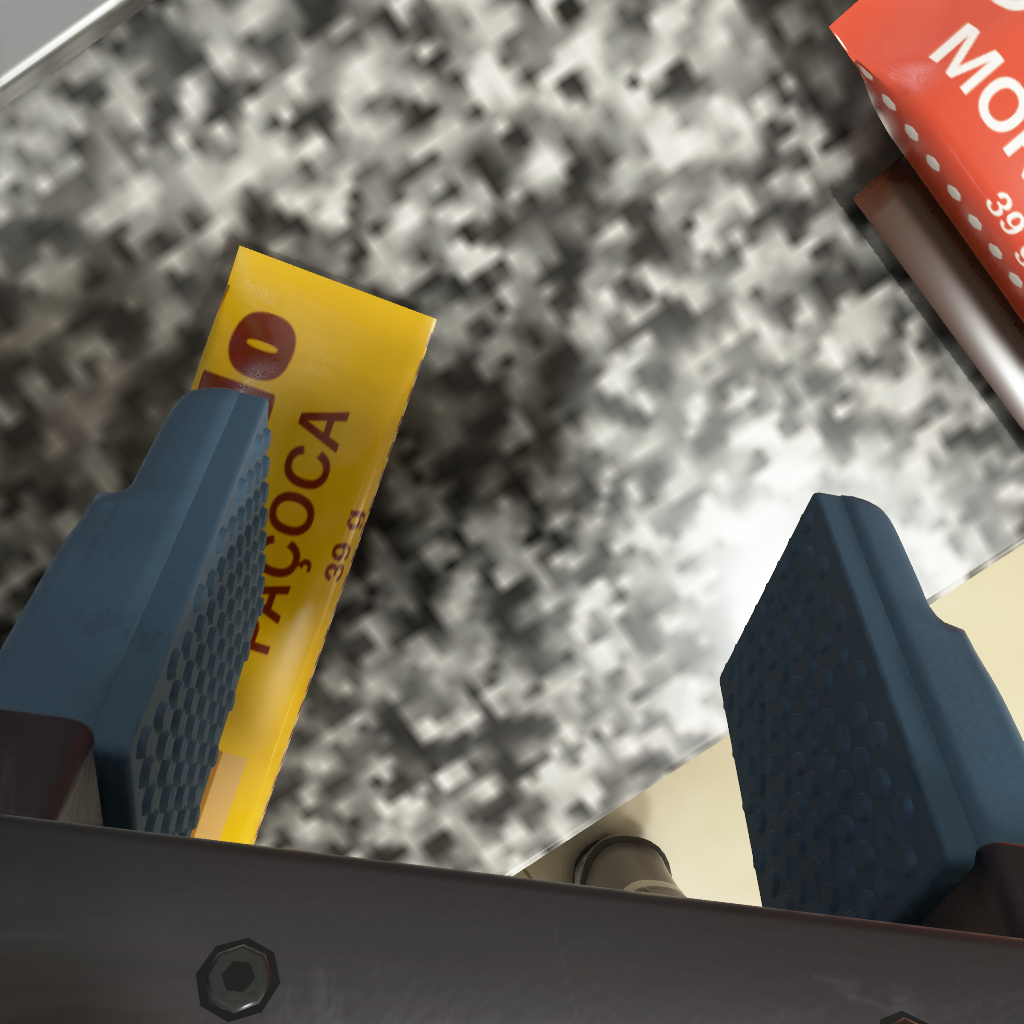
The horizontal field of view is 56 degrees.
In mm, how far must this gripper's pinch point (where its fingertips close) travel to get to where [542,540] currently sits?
57

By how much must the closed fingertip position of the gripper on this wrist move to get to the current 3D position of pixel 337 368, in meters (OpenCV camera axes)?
(-0.031, -0.030, 0.035)

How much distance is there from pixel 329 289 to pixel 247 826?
0.327 feet

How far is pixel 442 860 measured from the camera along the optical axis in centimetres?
19.9

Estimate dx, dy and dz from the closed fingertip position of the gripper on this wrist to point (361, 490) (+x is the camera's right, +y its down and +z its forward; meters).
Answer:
(-0.028, -0.009, 0.036)

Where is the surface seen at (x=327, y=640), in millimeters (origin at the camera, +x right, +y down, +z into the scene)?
(-36, 25, 188)

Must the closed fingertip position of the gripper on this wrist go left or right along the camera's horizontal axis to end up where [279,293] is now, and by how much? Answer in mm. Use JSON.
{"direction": "left", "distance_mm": 42}

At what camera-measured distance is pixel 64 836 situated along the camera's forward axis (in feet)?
0.203

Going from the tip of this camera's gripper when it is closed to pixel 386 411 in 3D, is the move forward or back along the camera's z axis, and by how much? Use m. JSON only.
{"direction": "forward", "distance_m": 0.035}

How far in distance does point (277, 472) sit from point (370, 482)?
0.016 meters

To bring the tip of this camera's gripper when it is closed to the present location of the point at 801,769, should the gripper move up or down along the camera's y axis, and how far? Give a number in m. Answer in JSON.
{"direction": "down", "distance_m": 0.025}

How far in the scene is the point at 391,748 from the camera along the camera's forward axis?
0.635ft

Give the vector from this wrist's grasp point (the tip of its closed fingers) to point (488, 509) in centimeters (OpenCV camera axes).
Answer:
(-0.6, -0.6, 5.5)

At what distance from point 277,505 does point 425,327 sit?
41mm

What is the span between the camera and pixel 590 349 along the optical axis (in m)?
0.182

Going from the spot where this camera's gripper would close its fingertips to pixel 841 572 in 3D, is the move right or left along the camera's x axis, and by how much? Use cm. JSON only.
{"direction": "right", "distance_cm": 3.7}

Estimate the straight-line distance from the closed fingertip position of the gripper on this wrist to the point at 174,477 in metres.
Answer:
0.049

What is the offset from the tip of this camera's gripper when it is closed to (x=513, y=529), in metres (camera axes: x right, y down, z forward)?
(-0.001, -0.002, 0.056)

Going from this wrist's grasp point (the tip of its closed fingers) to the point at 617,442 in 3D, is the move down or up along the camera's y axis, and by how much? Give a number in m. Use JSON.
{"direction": "up", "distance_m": 0.019}

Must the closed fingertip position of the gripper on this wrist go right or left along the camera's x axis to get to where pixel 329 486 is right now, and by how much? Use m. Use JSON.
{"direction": "left", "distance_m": 0.033}
